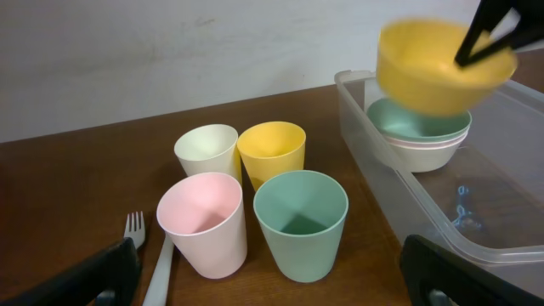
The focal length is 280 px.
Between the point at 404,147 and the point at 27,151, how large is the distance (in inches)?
26.67

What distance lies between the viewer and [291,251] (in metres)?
0.214

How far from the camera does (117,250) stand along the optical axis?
0.083 m

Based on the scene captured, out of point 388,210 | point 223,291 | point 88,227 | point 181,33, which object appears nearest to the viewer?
point 223,291

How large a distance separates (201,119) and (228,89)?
0.093m

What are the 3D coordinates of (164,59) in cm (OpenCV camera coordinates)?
(-21.6, -18.8, 54.6)

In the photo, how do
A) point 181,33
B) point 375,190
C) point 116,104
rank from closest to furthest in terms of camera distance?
1. point 375,190
2. point 181,33
3. point 116,104

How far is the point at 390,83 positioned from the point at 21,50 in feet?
2.076

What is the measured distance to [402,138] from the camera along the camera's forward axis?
0.310 m

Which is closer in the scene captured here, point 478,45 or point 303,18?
point 478,45

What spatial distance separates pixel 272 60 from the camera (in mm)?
579

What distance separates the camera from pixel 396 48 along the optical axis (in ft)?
0.983

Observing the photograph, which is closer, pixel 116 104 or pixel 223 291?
pixel 223 291

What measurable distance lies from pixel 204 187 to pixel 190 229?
0.149 ft

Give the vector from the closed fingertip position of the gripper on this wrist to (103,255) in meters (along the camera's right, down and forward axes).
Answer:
(-0.047, -0.005, -0.018)

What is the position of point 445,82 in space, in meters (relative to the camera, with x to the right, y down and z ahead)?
(0.151, -0.062, 0.239)

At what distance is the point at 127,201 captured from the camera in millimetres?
381

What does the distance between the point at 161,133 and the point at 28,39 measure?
0.283 metres

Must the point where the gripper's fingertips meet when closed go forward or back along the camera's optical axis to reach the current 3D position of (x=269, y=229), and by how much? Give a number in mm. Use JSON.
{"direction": "forward", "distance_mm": 114}

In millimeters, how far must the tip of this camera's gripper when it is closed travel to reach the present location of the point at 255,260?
201

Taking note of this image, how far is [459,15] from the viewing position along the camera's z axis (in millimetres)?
586

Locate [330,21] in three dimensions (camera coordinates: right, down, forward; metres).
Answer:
(0.115, -0.267, 0.554)

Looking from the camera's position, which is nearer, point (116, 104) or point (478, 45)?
point (478, 45)

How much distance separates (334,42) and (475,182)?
38.2 cm

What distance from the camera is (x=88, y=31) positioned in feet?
1.638

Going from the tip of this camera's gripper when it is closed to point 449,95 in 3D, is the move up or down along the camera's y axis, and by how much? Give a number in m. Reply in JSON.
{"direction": "up", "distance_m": 0.086}

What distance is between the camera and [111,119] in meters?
0.595
